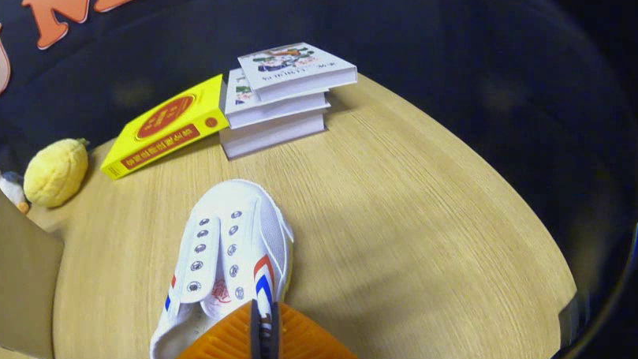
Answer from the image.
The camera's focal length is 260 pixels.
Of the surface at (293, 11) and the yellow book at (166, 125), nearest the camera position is the yellow book at (166, 125).
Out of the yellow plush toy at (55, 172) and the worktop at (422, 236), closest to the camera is the worktop.
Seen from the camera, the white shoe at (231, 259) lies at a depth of 0.16 m.
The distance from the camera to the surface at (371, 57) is 0.66 m.
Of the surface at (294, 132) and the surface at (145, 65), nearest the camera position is the surface at (294, 132).
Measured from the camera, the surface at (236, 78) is 0.47 m away.
